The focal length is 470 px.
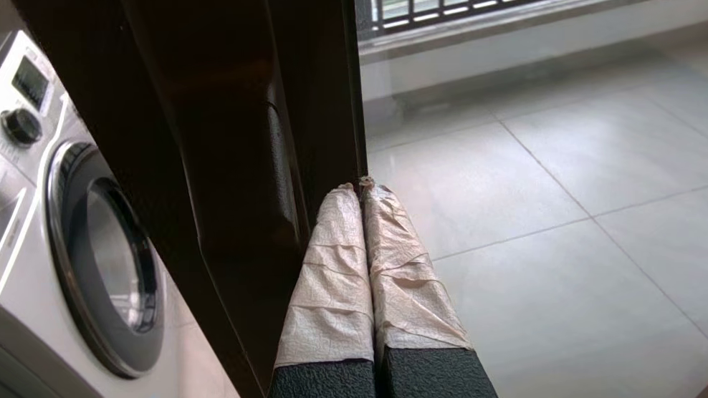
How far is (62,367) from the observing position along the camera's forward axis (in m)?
0.644

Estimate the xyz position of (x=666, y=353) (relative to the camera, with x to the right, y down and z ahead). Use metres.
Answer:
(0.835, 0.415, 1.284)

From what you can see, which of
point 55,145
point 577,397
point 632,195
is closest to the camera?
point 55,145

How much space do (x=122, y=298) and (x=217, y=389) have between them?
0.395 metres

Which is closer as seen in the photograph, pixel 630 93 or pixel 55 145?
pixel 55 145

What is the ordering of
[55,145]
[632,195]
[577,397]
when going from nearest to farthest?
1. [55,145]
2. [577,397]
3. [632,195]

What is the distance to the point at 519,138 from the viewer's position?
2016mm

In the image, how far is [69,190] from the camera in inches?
30.36

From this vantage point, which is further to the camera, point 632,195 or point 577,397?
point 632,195

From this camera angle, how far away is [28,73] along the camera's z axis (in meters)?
0.805

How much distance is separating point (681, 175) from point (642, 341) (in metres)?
0.731

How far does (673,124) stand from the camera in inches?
76.68

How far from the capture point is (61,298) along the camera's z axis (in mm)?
670

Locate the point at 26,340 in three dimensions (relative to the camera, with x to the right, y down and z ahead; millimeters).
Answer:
(-450, 193, 589)

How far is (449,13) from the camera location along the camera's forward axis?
2.255 meters

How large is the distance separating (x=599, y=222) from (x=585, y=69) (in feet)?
3.210

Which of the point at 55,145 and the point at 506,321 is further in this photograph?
the point at 506,321

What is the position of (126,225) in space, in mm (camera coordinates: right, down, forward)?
(-540, 62, 1058)

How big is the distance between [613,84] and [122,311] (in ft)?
7.204

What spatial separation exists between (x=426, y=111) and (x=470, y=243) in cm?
78.4

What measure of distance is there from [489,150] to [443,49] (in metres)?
0.548

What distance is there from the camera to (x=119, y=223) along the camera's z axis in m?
1.029

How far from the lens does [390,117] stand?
2.139 metres
